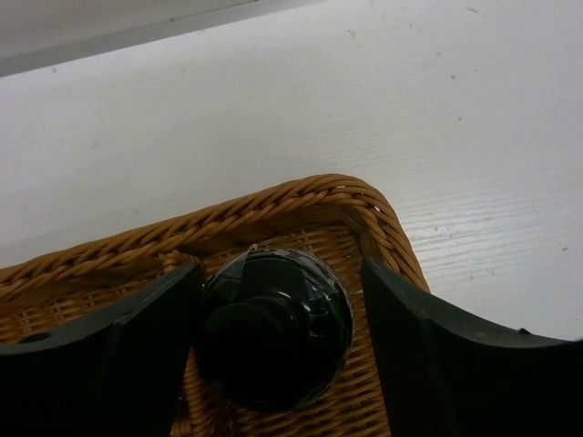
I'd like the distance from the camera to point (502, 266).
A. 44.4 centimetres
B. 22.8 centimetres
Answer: B
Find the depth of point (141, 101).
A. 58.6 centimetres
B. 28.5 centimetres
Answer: B
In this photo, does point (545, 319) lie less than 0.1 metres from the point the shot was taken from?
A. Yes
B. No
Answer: B
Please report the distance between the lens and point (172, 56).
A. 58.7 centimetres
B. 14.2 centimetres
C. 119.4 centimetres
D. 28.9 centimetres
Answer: D
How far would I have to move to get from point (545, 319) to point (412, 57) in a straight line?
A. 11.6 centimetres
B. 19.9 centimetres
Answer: B
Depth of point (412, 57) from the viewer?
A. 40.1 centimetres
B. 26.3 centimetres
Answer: B
